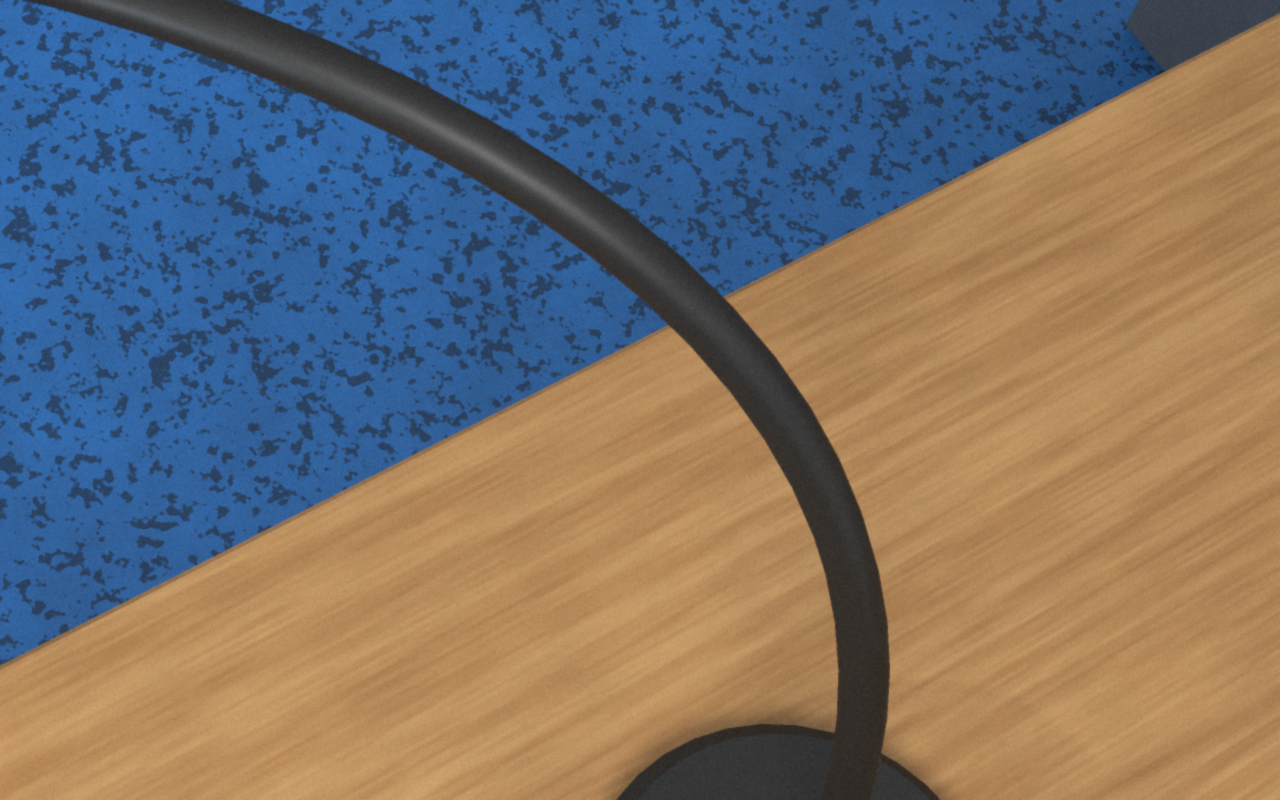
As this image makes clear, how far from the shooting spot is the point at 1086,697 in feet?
3.014

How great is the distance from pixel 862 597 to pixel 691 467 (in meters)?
0.227

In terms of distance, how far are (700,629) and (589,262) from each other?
2.800 feet

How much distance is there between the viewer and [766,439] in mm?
673

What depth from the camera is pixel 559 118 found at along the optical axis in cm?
179.1

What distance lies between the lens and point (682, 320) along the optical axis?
0.650 meters

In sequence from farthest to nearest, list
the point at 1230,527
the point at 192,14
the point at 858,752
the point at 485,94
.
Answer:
the point at 485,94 > the point at 1230,527 > the point at 858,752 > the point at 192,14

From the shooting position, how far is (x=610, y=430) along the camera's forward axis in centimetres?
93.3

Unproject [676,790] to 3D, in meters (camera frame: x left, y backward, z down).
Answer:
(-0.010, -0.860, 0.102)

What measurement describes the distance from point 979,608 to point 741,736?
0.304 ft

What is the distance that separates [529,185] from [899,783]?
0.291m

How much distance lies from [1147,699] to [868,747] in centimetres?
18.7

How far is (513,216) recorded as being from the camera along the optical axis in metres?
1.753

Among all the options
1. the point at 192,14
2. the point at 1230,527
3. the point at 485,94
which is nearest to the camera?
the point at 192,14

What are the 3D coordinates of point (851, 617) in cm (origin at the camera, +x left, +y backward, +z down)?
(-4.6, -71.3, 4.7)

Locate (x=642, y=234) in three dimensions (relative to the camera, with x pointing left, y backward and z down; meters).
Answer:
(0.000, -0.644, -0.032)

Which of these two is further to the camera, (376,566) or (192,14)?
(376,566)

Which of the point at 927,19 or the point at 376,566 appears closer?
the point at 376,566

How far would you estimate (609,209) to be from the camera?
2.104 ft

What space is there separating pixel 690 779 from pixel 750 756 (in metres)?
0.018

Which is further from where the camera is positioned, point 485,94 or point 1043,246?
point 485,94

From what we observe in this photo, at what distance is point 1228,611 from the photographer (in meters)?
0.942

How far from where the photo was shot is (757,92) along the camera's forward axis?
1.826 meters
